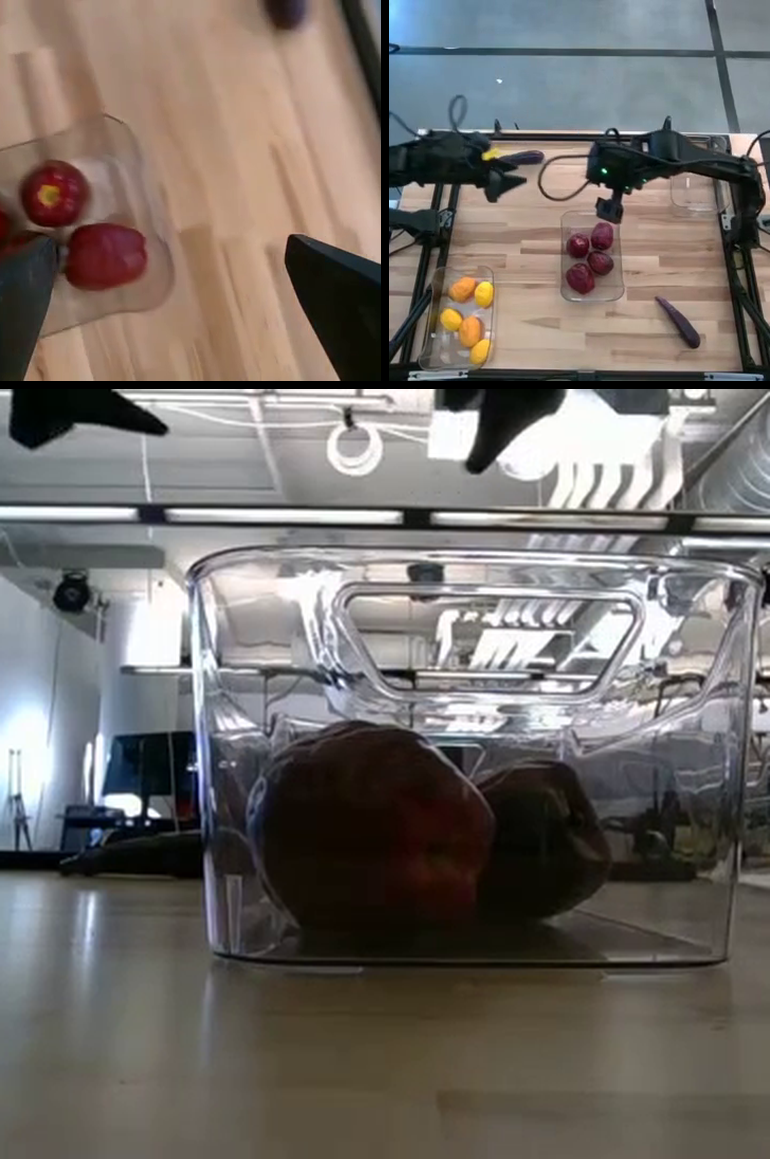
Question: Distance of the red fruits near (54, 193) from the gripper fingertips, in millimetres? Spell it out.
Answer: Two hundred fifteen millimetres

